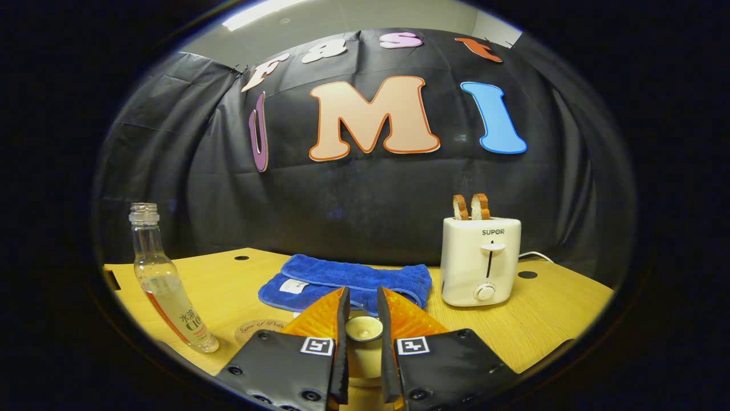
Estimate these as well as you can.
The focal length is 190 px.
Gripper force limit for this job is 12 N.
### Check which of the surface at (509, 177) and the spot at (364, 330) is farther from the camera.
The surface at (509, 177) is more distant.

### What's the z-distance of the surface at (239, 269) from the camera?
Roughly 43.3 cm from the viewpoint.

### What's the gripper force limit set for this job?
The gripper force limit is 12 N.

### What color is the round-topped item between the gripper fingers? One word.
Cream

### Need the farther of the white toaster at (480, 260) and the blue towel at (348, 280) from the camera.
the blue towel

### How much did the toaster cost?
Can't tell from the photo

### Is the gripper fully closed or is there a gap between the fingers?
There's a gap, partly open

